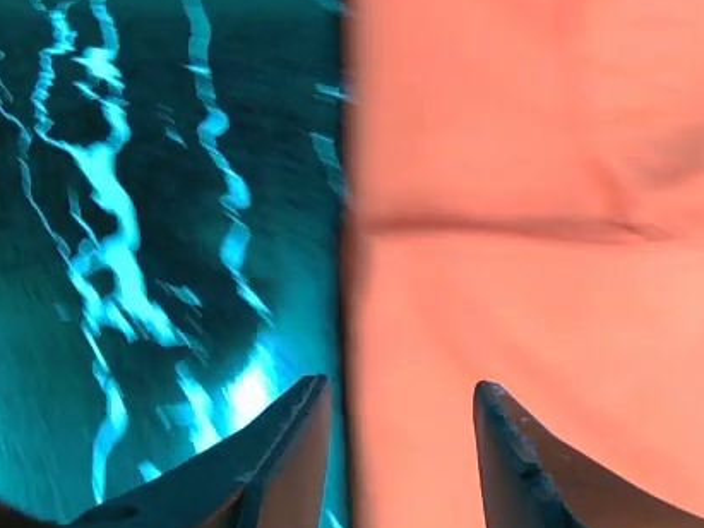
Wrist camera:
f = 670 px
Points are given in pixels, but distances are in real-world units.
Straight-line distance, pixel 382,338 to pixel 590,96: 0.122 m.
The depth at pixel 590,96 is 0.253 m.
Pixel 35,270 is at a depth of 0.206 m.
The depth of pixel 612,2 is 0.256 m.
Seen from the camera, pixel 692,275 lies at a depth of 0.284 m.
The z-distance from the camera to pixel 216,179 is 0.222 m.
